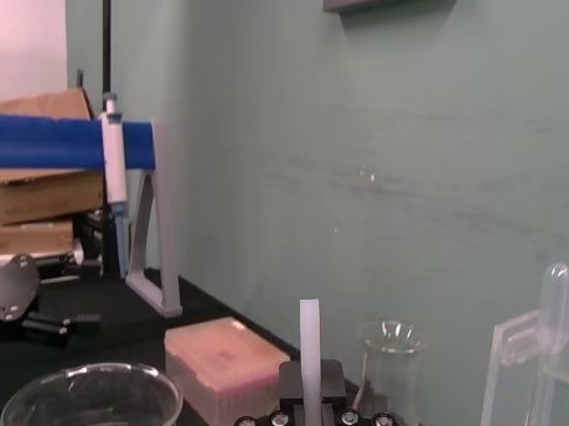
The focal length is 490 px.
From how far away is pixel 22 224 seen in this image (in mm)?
1766

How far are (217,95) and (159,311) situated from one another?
716mm

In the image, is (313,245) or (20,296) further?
(313,245)

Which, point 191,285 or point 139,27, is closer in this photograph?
point 191,285

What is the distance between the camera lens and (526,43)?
62.7 cm

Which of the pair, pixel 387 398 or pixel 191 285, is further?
pixel 191 285

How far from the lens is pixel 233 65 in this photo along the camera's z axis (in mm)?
1188

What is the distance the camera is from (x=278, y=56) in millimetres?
1042

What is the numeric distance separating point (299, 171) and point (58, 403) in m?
0.762

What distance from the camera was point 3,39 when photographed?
2.307m

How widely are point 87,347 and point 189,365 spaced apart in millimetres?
185

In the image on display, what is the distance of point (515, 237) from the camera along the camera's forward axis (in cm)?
66.0

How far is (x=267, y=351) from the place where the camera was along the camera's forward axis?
491 mm

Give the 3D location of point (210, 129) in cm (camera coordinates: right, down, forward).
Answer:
(-20.0, -22.5, 130.5)

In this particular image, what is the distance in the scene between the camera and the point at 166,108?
4.967 feet

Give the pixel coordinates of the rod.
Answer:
(309, 333)

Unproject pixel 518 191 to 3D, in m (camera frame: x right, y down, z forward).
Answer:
(0.313, -0.029, 0.651)

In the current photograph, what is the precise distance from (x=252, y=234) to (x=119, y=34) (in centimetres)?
109.1
